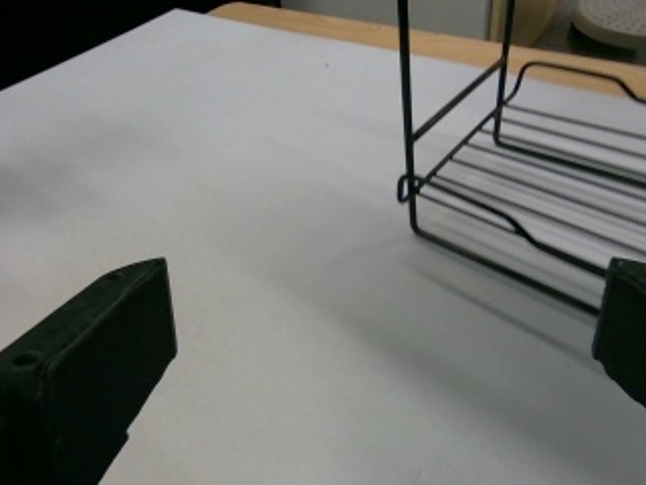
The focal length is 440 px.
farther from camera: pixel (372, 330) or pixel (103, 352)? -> Pixel (372, 330).
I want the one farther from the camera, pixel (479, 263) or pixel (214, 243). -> Pixel (214, 243).
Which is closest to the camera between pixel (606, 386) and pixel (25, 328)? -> Pixel (606, 386).
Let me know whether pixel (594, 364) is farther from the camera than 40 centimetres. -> No.
